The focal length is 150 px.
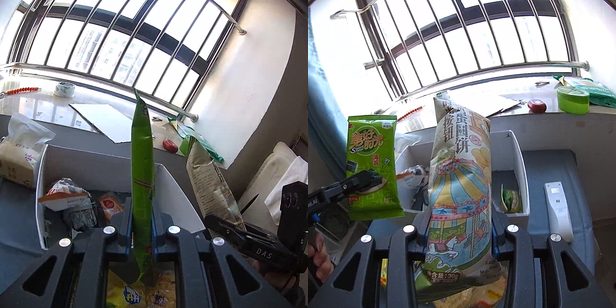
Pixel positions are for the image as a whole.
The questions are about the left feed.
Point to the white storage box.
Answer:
[40,189]

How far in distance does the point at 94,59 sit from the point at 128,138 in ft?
1.70

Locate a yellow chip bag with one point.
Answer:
(134, 294)

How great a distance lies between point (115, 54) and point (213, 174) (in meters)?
0.73

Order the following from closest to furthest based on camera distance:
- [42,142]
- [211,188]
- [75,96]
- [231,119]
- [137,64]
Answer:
1. [211,188]
2. [42,142]
3. [75,96]
4. [137,64]
5. [231,119]

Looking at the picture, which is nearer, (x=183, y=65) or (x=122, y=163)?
(x=122, y=163)

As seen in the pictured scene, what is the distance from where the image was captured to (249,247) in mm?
105

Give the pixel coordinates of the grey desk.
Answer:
(8, 236)

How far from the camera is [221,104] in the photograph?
0.81 meters

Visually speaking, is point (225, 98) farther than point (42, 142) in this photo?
Yes

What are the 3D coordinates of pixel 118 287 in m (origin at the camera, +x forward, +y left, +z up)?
(0.141, 0.048, -0.195)

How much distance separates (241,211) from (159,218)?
860mm

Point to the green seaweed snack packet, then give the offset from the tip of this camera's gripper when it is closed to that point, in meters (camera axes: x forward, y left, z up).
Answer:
(142, 180), offset (-0.033, -0.004, 0.027)

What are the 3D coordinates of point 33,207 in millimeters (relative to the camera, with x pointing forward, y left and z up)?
(215, 254, -109)

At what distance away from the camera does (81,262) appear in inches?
2.25

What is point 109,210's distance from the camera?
310mm

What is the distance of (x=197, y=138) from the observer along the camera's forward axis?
2.543 feet

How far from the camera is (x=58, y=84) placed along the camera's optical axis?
45.4cm

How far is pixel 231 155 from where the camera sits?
27.67 inches

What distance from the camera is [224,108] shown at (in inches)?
31.09

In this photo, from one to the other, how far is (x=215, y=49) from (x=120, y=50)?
27.48 inches
